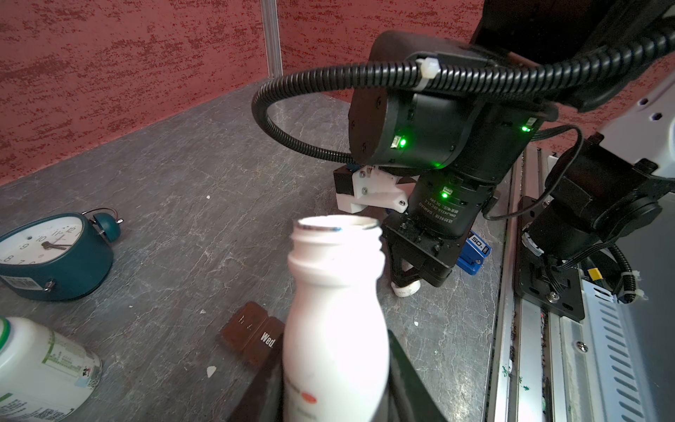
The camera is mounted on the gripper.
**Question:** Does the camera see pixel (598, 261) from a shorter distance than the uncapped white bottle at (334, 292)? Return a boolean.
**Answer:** False

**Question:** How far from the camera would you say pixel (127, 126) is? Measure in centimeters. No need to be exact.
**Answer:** 51

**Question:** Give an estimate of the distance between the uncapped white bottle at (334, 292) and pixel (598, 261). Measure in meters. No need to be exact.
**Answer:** 0.47

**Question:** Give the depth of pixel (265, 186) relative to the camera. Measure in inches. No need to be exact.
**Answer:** 16

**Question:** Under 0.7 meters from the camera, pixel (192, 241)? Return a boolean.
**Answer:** True

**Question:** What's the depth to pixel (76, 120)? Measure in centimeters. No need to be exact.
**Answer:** 44

